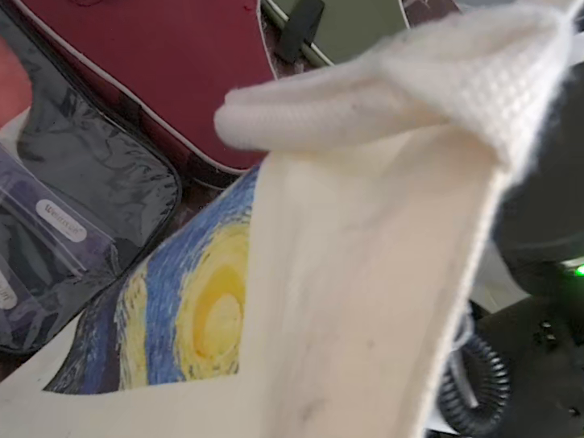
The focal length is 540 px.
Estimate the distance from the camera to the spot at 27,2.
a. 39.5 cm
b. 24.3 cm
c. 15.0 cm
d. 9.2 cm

a

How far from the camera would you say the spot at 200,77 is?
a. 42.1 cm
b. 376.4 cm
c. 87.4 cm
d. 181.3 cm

a

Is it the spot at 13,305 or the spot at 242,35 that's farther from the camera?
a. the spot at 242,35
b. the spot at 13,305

a

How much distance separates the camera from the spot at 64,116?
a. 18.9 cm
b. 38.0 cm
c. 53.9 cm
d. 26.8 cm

b

